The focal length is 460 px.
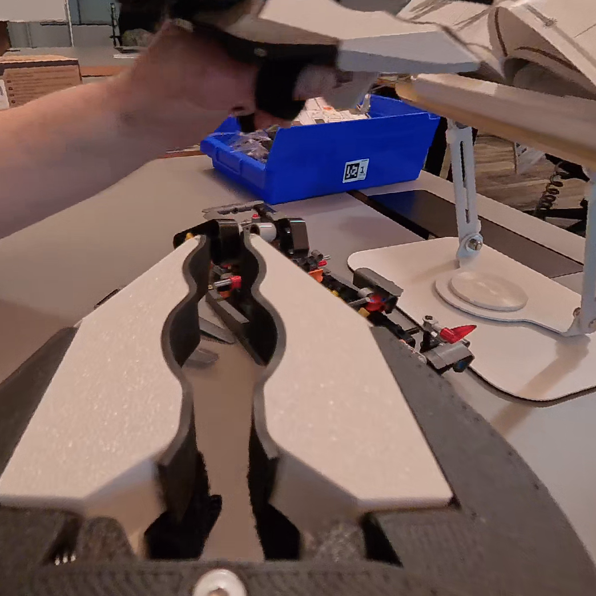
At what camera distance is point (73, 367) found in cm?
7.9

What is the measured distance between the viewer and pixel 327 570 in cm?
5.4

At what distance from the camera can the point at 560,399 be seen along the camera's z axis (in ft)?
1.130

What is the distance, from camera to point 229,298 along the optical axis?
393 mm

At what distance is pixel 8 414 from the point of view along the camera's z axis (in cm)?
6.9

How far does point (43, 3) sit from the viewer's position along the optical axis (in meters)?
3.697

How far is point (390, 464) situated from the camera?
0.072m

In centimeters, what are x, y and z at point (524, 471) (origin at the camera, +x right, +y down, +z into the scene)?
(3.2, 2.5, 7.5)

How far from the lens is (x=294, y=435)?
7.4cm

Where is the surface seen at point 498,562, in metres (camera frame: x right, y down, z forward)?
(0.023, 0.032, 0.063)

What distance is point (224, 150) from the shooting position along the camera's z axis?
0.636 meters
